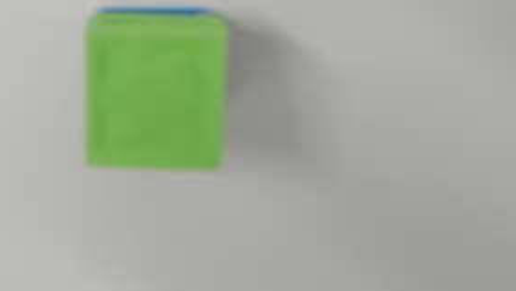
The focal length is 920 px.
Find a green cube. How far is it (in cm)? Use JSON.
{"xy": [152, 59], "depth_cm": 35.2}
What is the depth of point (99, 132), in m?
0.360
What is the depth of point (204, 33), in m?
0.351
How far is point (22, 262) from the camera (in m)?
0.483
